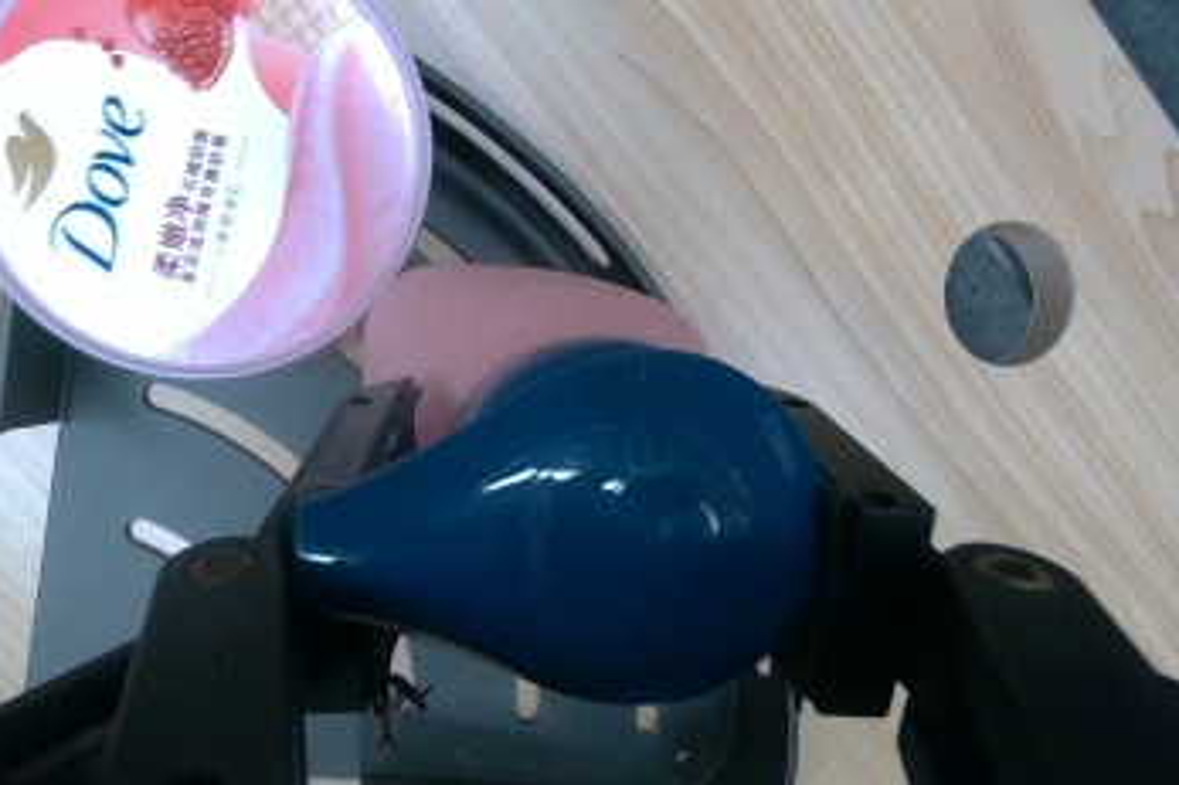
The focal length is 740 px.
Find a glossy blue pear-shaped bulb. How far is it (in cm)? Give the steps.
Location: (589, 538)
Endpoints: (297, 525), (813, 525)
Span in pixels = 813 - 297 = 516 px
Physical span ≈ 5.5 cm
Distance = focal length · physical span / span in pixels = 740 · 5.5 / 516 = 7.9 cm
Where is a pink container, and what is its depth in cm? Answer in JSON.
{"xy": [188, 137], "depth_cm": 14.9}
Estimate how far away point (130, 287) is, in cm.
15.0
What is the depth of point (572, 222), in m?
0.220
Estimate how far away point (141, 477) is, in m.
0.220
